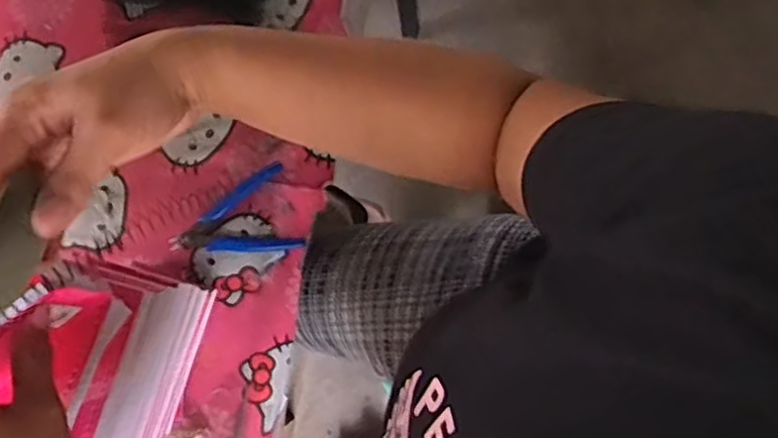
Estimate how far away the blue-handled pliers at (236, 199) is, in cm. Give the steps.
Edges: (178, 240), (306, 241)
True size parallel to the image plane ~ 12.2 cm
Size in the image = sqrt((306 - 178)**2 + (241 - 240)**2) = 128 px
Focal length ~ 670 px
Depth = focal length * true size / size in the image = 670 * 12.2 / 128 = 63.9 cm
